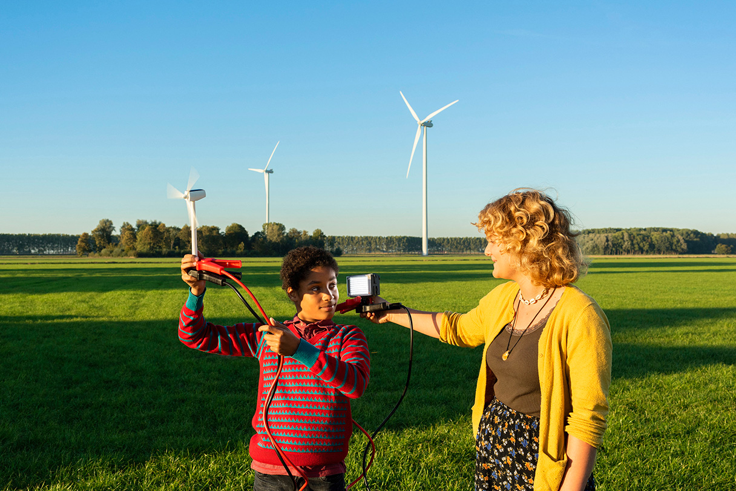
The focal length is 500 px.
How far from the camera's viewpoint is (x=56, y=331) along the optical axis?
12.3 metres

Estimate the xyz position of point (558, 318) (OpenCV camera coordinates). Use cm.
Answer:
(83, 32, 217)

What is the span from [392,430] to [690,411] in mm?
3891

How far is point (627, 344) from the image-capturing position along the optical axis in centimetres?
1086

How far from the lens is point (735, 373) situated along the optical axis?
847cm

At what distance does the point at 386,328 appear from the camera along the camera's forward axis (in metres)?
13.0

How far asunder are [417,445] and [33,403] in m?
5.14

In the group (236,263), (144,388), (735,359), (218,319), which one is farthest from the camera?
(218,319)

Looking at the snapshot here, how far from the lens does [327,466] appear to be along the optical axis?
2.23 metres

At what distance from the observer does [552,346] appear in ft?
7.09

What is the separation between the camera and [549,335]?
2.19 meters

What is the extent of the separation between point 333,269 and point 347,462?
288cm

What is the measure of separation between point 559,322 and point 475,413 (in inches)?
32.2

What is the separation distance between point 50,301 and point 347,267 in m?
38.0

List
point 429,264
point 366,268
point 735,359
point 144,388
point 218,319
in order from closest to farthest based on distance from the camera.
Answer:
point 144,388
point 735,359
point 218,319
point 366,268
point 429,264

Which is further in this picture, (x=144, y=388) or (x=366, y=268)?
(x=366, y=268)

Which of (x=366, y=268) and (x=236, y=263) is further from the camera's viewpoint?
(x=366, y=268)

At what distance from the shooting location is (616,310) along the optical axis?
1703cm

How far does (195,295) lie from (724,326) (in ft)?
52.2

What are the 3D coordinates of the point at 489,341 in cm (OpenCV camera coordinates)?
(64, 50, 262)

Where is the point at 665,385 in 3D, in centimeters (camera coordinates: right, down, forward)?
(449, 212, 751)

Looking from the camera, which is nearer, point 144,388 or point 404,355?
point 144,388

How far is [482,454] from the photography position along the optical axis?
8.29 ft
